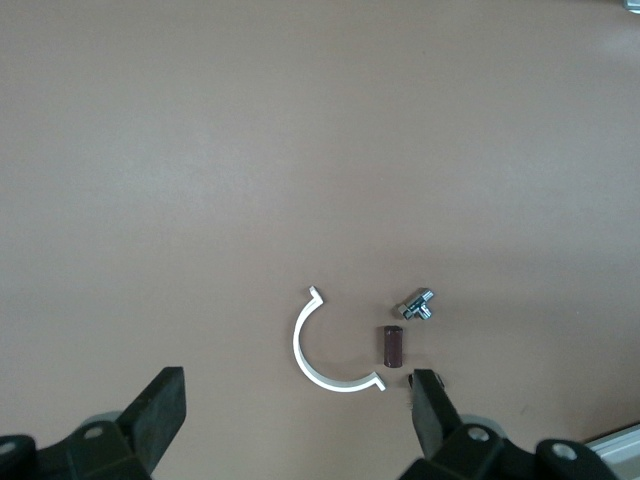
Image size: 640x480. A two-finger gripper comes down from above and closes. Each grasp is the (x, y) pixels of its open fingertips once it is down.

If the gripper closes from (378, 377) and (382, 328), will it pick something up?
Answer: No

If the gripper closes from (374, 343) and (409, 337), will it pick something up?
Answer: Yes

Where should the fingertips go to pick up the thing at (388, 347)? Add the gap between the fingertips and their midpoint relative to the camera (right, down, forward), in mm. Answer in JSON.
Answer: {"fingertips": [[377, 344], [406, 345]], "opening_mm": 46, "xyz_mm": [111, 163, 628]}

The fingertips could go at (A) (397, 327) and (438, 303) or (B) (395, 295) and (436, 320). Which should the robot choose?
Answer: B

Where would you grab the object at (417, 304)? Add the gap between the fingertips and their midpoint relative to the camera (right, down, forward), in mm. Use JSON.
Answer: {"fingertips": [[408, 291], [429, 322]], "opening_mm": 62, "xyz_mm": [154, 102, 624]}

